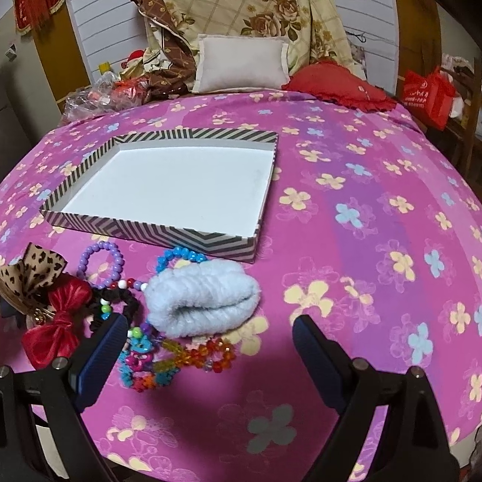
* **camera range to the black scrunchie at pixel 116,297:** 19.9 cm.
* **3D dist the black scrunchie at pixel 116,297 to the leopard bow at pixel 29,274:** 9.3 cm.
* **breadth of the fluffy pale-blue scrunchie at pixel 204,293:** 5.6 cm.
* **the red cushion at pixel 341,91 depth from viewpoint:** 48.3 cm.
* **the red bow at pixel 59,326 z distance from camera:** 17.1 cm.
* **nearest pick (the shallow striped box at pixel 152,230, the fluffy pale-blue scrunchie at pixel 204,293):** The fluffy pale-blue scrunchie.
